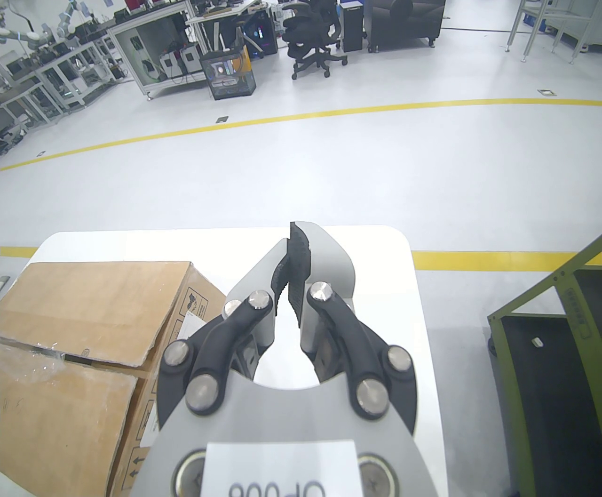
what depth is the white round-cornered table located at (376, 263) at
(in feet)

1.3 ft

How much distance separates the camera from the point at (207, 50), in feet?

8.4 ft

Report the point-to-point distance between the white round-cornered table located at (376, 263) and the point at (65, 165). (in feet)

10.9 ft

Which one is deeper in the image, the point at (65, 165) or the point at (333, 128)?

The point at (65, 165)

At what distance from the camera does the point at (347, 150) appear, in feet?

5.2 ft

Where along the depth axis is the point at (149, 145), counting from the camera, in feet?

7.1 ft

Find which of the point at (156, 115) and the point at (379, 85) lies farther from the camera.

The point at (156, 115)

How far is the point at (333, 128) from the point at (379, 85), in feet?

2.8 ft

